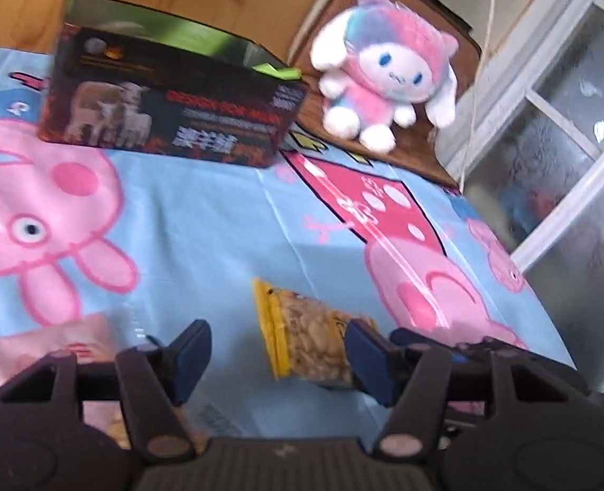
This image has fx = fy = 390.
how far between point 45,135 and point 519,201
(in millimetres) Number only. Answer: 742
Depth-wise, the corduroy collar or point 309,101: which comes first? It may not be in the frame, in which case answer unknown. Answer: unknown
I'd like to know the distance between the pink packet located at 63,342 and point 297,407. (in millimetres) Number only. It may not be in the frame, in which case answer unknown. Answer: 114
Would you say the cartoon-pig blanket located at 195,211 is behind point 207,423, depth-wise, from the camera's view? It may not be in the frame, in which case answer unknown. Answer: Yes
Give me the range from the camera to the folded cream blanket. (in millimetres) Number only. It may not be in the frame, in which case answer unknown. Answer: unknown
